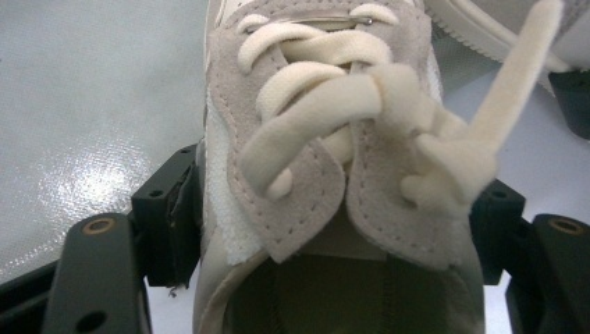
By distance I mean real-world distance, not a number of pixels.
Going straight from point [557, 256] to point [242, 77] covers 8cm.
The real-world distance between point [170, 135] and point [497, 220] is approximately 12cm.
From the viewpoint of this photo, point [557, 256] is 6cm away.
Looking through the camera, point [497, 220] is about 7cm away.
The camera depth at point [242, 77] is 7cm.
The distance from the camera to point [170, 135] comes out to 13cm.
For point [516, 150] versus point [365, 187], closer to the camera is point [365, 187].
